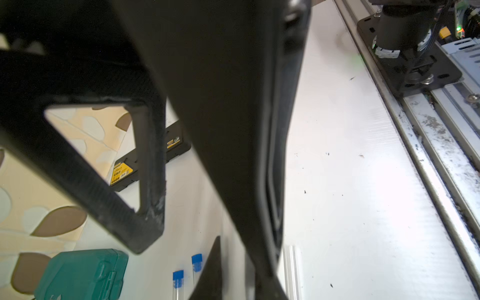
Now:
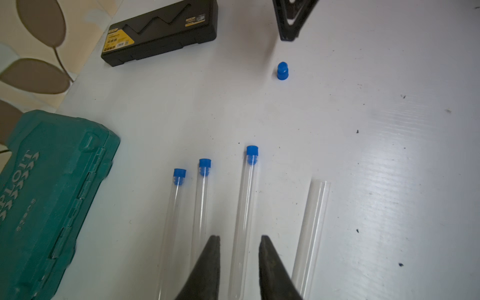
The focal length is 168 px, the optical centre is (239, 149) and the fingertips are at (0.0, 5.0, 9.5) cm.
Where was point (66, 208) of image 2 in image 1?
out of view
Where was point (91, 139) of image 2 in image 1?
[103, 268]
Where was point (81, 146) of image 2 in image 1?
[96, 277]
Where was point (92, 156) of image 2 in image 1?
[105, 282]
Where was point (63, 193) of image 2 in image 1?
out of view
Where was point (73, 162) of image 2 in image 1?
[89, 295]
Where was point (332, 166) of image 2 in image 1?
[295, 228]
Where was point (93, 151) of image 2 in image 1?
[106, 277]
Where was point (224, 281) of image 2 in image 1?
out of view
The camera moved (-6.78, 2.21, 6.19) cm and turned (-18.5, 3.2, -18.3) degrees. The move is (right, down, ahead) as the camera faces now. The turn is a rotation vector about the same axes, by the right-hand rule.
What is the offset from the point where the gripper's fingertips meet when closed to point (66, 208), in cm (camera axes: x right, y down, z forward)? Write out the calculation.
In image 1: out of view, so can't triangulate
Estimated depth ≈ 22.3 cm
Right of the camera ≈ -23.1 cm
Down from the camera ≈ 7.4 cm
Offset = (right, down, depth) - fingertips = (-23.1, 7.4, 22.3) - (0.0, 5.0, 9.5) = (-23.1, 2.4, 12.8) cm
Would the fingertips close on that exact spot? no
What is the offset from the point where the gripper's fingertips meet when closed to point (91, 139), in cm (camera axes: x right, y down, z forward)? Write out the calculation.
In image 1: (103, 268)
Lens distortion: small, but non-square pixels can throw off triangulation
Estimated depth ≈ 23.6 cm
Right of the camera ≈ -21.0 cm
Down from the camera ≈ -1.3 cm
Offset = (right, down, depth) - fingertips = (-21.0, -1.3, 23.6) - (0.0, 5.0, 9.5) = (-21.0, -6.3, 14.1) cm
Would the fingertips close on that exact spot? no
